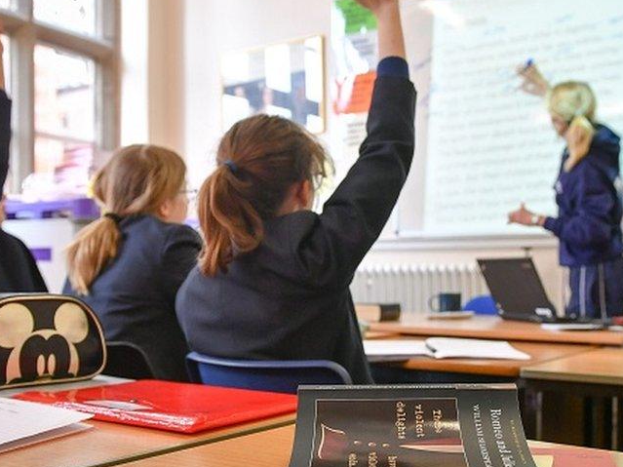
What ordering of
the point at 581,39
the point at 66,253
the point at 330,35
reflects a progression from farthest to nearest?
the point at 330,35
the point at 581,39
the point at 66,253

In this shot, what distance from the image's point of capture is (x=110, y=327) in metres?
1.93

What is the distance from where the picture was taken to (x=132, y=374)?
5.49 ft

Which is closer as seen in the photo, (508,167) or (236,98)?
(508,167)

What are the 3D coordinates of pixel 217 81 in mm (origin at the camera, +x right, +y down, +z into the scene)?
(-629, -1024, 5396)

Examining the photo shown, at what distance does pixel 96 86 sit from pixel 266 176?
426cm

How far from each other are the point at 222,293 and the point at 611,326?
4.27 feet

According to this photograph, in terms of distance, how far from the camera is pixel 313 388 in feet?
2.56

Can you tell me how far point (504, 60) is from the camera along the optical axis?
4094mm

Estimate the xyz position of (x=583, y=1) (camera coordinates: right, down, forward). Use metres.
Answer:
(1.33, -1.13, 3.84)

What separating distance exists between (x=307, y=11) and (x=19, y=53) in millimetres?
1778

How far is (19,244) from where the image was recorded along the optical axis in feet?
8.03

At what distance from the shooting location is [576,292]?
342cm

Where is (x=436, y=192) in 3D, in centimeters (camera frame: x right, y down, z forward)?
(68, -22, 431)

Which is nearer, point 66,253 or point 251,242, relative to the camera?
point 251,242

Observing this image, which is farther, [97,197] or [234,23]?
[234,23]

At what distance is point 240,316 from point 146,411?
22.3 inches

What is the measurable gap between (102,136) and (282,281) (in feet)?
14.2

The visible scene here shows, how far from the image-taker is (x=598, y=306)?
3.35 m

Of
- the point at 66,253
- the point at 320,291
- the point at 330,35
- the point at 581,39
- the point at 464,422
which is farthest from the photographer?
the point at 330,35

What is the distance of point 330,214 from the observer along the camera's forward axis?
143cm

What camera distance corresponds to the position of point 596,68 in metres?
3.79

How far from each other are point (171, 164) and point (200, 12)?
366cm
